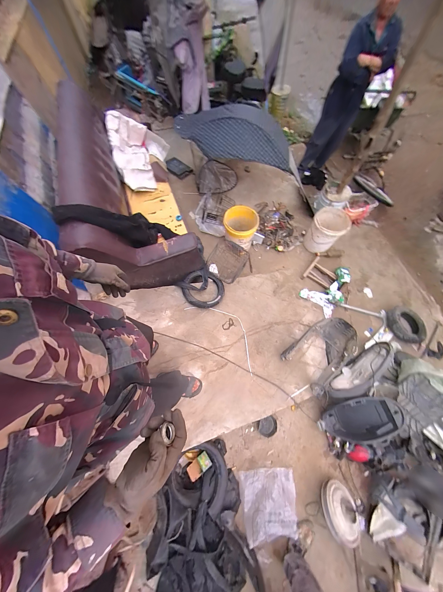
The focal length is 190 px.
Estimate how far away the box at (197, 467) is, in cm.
125.9
